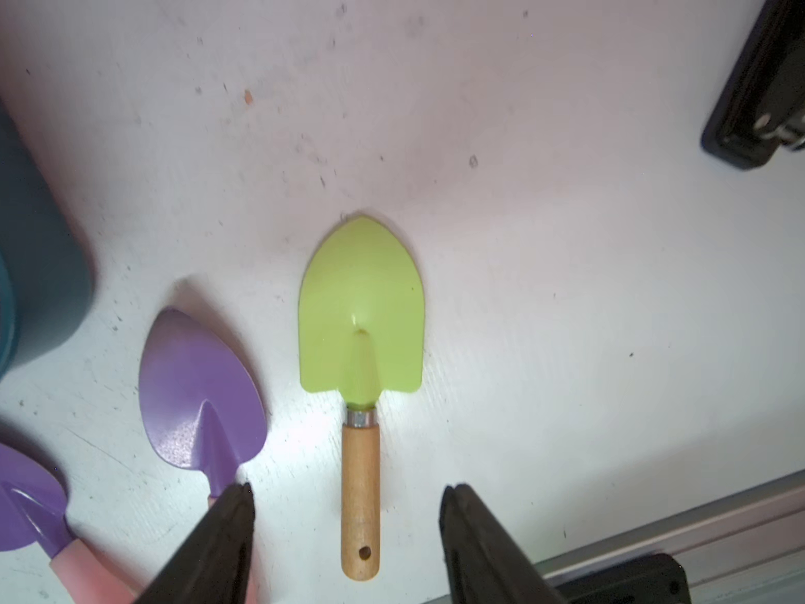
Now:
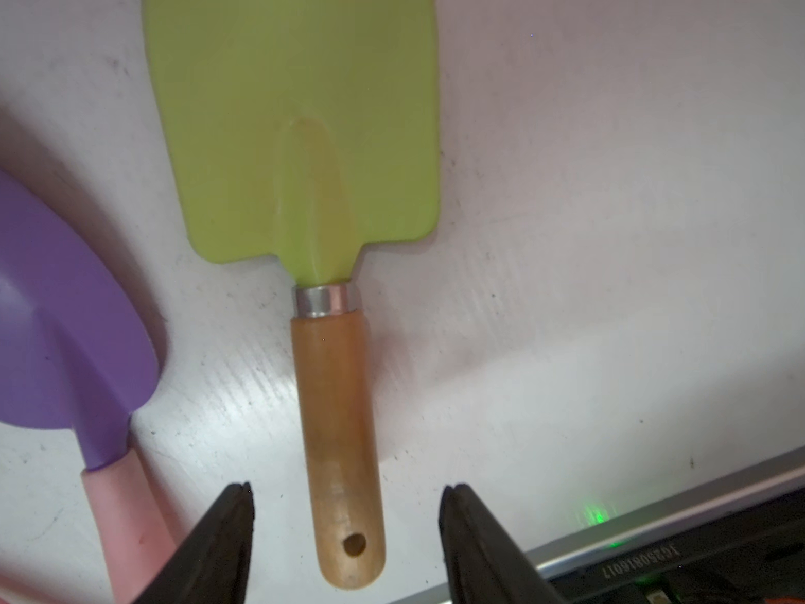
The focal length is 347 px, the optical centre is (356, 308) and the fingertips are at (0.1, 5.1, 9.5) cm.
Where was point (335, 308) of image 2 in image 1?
[366, 423]
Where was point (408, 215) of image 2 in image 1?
[406, 379]
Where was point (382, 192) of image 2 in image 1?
[395, 368]
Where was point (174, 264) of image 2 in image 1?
[283, 387]
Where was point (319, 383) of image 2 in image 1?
[355, 460]
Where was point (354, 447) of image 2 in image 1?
[370, 496]
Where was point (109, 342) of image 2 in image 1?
[240, 423]
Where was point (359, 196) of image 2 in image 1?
[384, 369]
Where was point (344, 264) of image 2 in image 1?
[372, 398]
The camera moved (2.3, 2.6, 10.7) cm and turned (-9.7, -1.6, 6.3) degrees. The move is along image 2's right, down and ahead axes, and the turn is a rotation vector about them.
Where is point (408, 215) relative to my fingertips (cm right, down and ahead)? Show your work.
In image 1: (406, 379)
Lens distortion: small, but non-square pixels can throw off triangulation
Depth ≈ 10.0 cm
Right of the camera ≈ 1.5 cm
Down from the camera ≈ -2.5 cm
Offset = (right, down, depth) - fingertips = (1.5, -2.5, 10.0) - (0.1, 5.1, 9.5) = (1.4, -7.6, 0.5) cm
Between the fingers? no
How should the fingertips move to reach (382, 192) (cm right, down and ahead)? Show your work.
In image 1: (395, 368)
Lens distortion: small, but non-square pixels can throw off triangulation
Depth ≈ 9.7 cm
Right of the camera ≈ 0.7 cm
Down from the camera ≈ -3.0 cm
Offset = (right, down, depth) - fingertips = (0.7, -3.0, 9.7) - (0.1, 5.1, 9.5) = (0.6, -8.1, 0.2) cm
Between the fingers? no
